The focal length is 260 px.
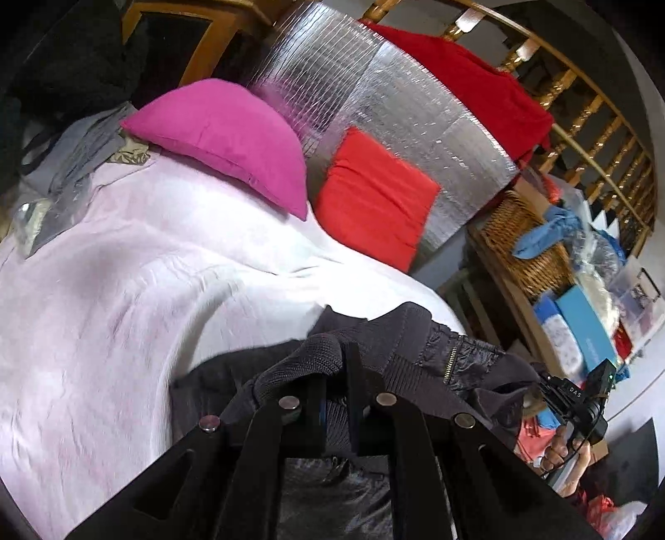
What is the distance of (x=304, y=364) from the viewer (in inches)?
3.96

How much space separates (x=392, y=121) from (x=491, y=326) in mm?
878

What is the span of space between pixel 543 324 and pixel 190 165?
3.171ft

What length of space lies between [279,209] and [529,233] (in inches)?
26.28

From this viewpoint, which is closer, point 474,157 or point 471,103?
point 471,103

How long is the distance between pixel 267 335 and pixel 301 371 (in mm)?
254

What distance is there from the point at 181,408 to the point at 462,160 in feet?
3.274

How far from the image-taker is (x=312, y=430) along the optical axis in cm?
7.0

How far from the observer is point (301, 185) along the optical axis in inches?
16.62

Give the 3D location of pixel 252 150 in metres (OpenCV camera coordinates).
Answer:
(-0.123, -0.212, 0.346)

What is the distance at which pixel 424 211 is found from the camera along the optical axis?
2.670 feet

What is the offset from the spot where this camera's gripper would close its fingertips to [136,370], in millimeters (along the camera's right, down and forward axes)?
(-203, 54, 68)

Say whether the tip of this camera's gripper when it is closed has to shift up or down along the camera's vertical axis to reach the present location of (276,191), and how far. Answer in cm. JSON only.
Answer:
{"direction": "up", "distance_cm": 18.7}

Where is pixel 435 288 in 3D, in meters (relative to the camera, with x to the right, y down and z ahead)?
(0.531, 0.017, 1.224)

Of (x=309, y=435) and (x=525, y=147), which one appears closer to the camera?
(x=309, y=435)

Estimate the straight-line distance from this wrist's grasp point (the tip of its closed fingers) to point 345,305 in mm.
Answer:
354

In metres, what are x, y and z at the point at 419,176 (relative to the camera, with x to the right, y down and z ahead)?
(0.306, -0.376, 0.783)

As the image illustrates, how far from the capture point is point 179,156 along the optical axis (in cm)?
34.5

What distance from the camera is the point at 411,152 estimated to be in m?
0.753

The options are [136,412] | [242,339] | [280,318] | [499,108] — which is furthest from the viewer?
[499,108]

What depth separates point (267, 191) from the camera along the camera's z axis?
38.2 cm

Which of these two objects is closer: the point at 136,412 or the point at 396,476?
the point at 396,476

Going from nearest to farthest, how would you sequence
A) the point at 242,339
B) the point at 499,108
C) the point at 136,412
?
the point at 136,412
the point at 242,339
the point at 499,108

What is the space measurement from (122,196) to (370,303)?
527mm

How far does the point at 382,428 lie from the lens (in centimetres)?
7.0

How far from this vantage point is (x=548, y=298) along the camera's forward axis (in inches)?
22.94

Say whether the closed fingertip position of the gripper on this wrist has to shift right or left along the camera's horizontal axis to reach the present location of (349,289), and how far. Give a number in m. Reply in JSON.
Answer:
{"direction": "right", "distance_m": 0.038}
